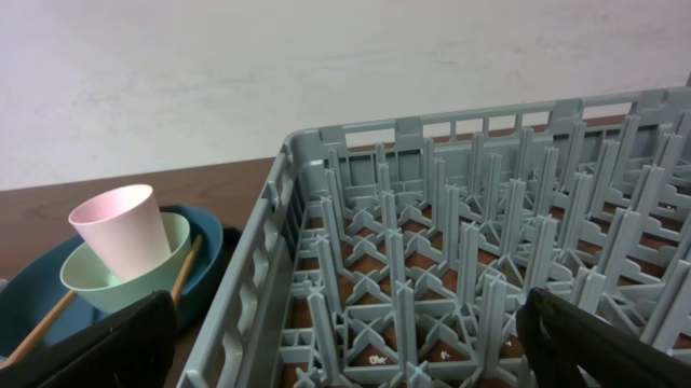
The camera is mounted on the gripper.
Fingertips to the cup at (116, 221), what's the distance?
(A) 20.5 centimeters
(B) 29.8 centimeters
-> B
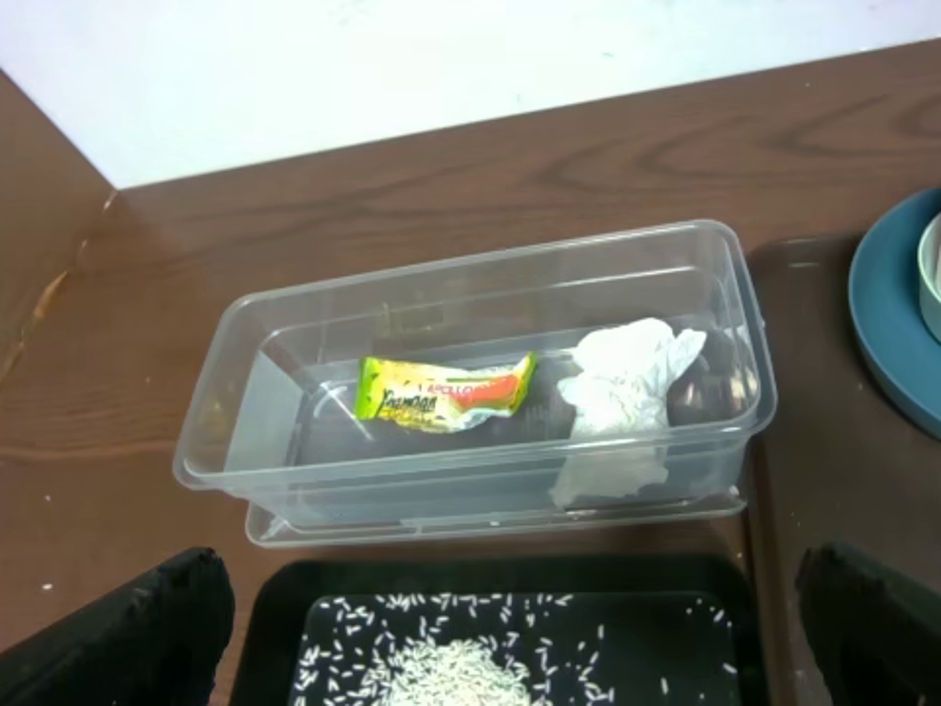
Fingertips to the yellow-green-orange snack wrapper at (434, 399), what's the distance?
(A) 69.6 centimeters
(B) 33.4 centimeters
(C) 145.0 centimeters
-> B
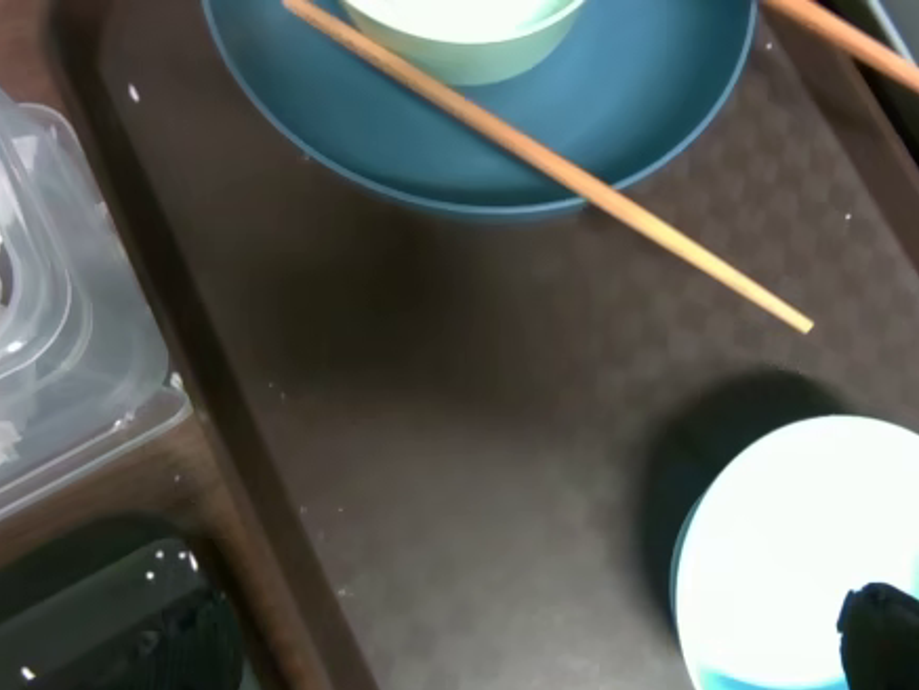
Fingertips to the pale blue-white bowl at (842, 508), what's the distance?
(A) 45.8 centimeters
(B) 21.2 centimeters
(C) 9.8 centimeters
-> B
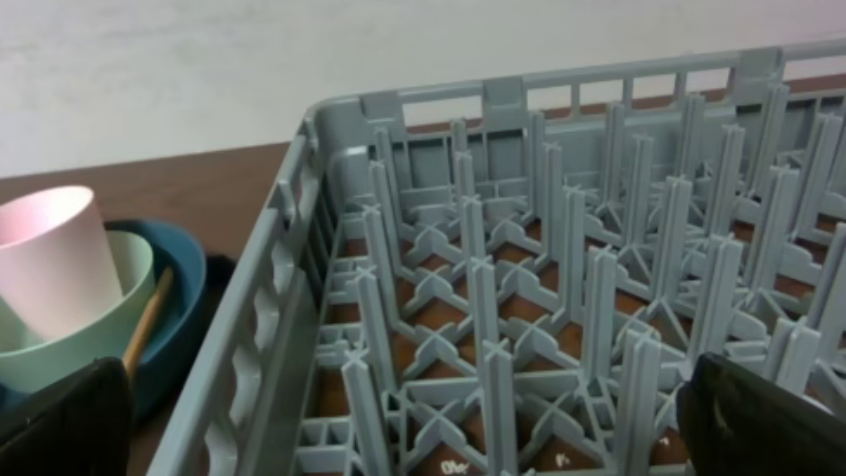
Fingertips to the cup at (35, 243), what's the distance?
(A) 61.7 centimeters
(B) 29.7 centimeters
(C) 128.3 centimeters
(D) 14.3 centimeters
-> B
